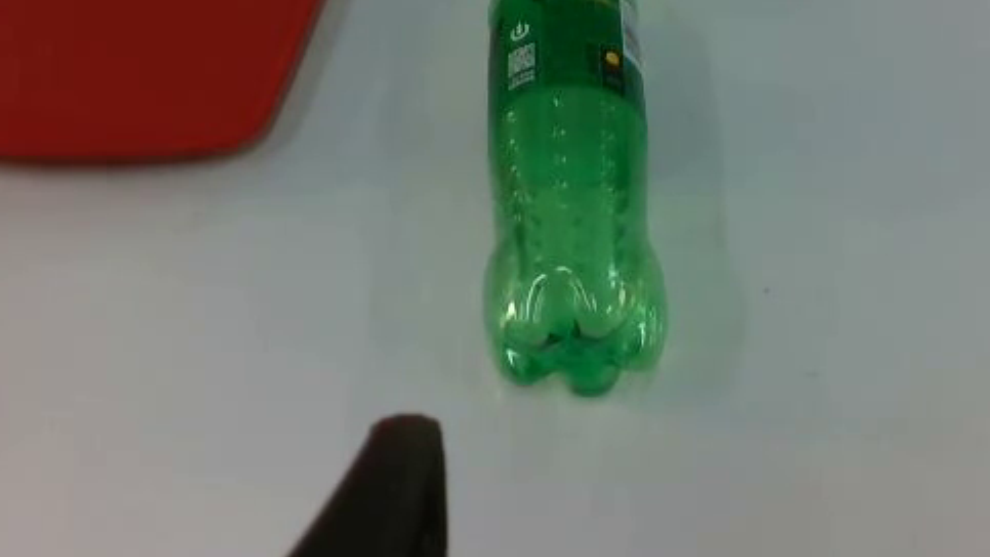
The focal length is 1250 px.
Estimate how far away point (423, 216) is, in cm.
49.2
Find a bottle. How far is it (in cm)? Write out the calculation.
Pixel: (574, 285)
Endpoints: (490, 136), (646, 136)
Apparent span = 646 - 490 = 156 px
Real span ≈ 5.7 cm
Distance from the camera = focal length * real span / apparent span = 1250 * 5.7 / 156 = 45.7 cm
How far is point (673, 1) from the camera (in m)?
0.561
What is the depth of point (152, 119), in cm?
53.0
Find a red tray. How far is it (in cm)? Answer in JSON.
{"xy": [119, 9], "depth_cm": 57.7}
